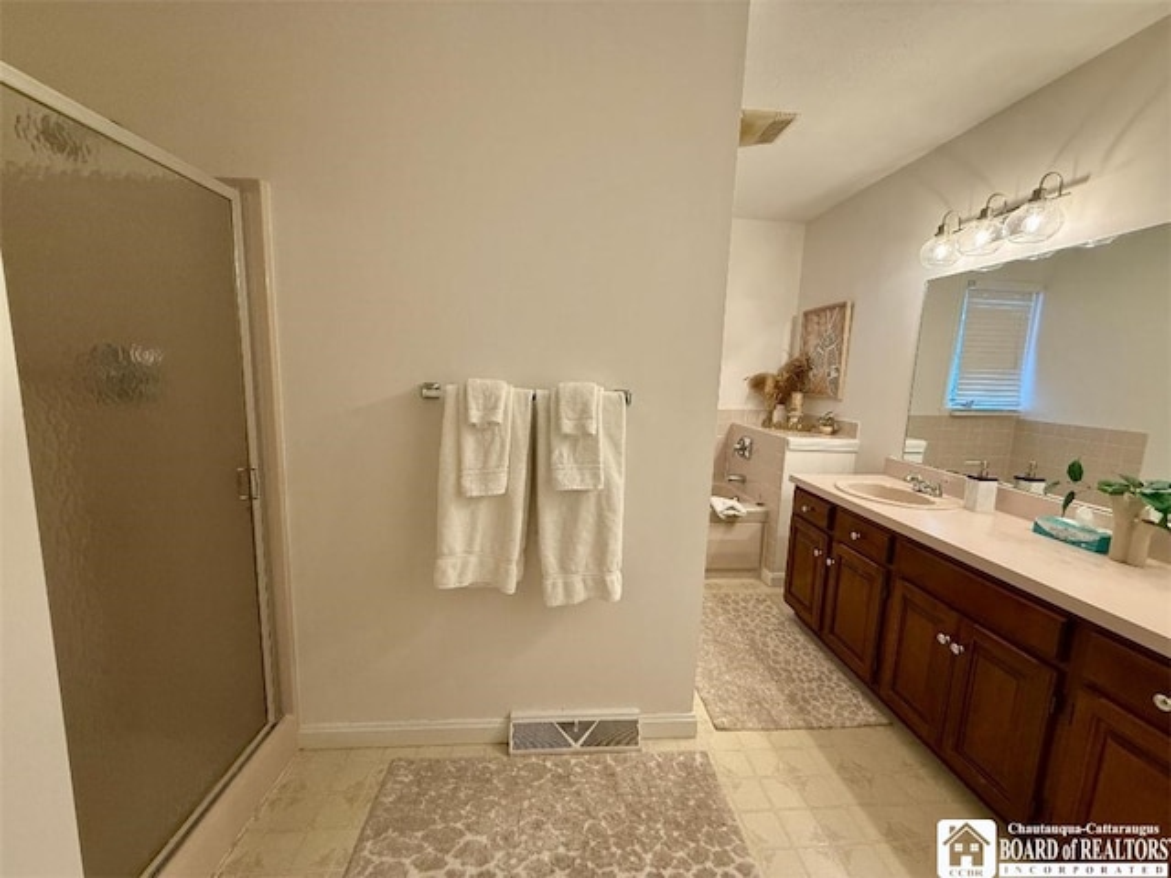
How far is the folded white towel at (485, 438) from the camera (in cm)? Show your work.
Opposite edges: (486, 379), (483, 498)
Actual size ≈ 36.2 cm
Size in pixels = √((486 - 483)² + (498 - 379)²) = 119 px
Focal length ≈ 450 px
Depth = focal length × actual size / size in pixels = 450 × 36.2 / 119 = 136.9 cm
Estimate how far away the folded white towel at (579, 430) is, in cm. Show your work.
Opposite edges: (576, 382), (576, 492)
Actual size ≈ 34.1 cm
Size in pixels = 492 - 382 = 110 px
Depth = focal length × actual size / size in pixels = 450 × 34.1 / 110 = 139.5 cm
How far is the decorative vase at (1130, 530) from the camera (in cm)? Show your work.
Opposite edges: (1131, 495), (1130, 565)
Actual size ≈ 21.3 cm
Size in pixels = √((1131 - 1130)² + (565 - 495)²) = 70 px
Depth = focal length × actual size / size in pixels = 450 × 21.3 / 70 = 136.9 cm
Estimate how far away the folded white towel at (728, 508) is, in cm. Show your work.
Opposite edges: (710, 506), (747, 511)
Actual size ≈ 24.6 cm
Size in pixels = √((747 - 710)² + (511 - 506)²) = 37 px
Depth = focal length × actual size / size in pixels = 450 × 24.6 / 37 = 299.2 cm
